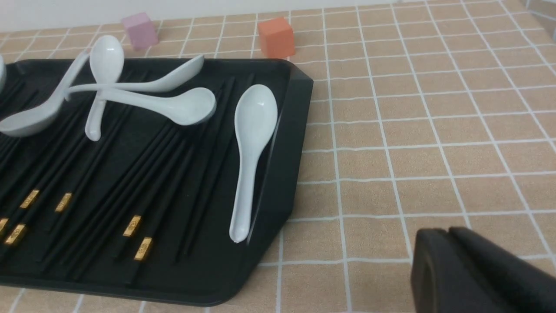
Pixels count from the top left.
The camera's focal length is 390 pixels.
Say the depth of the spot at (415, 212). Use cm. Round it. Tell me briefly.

From the lens, the spot at (415, 212) is about 31 cm away.

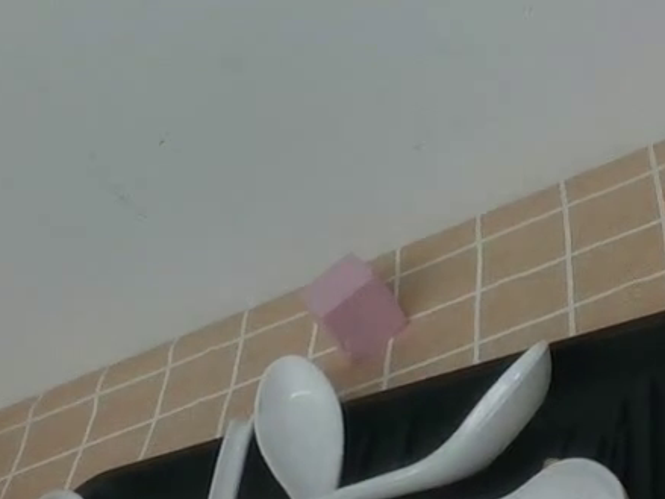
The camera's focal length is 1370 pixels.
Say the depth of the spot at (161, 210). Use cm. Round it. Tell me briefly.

From the lens, the spot at (161, 210) is about 73 cm away.

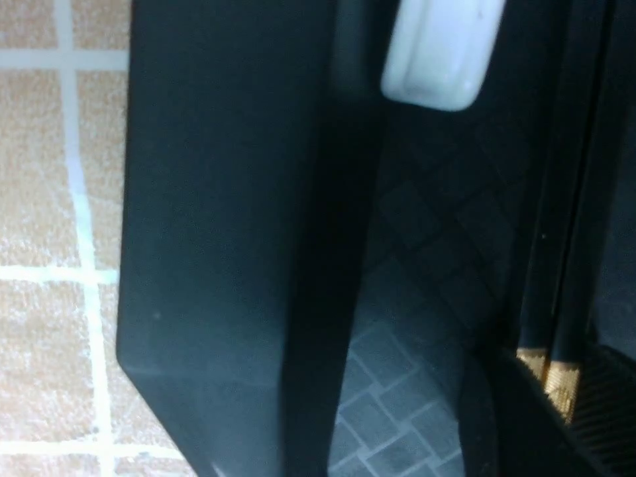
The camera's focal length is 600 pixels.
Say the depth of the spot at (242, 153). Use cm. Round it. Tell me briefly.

From the lens, the spot at (242, 153) is about 7 cm away.

